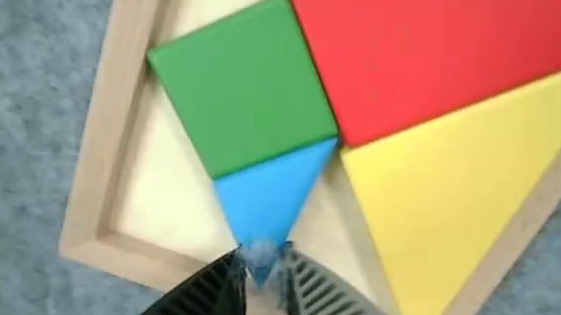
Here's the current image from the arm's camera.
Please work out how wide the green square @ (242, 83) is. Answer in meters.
Around 0.034 m
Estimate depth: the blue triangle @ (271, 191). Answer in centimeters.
Around 11.4 cm
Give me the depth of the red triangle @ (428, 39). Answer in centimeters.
Around 9.8 cm
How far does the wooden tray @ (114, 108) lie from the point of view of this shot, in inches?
Around 4.5 in
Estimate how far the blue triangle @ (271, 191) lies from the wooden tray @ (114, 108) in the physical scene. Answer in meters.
Around 0.045 m
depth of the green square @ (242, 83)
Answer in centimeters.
Around 10.5 cm
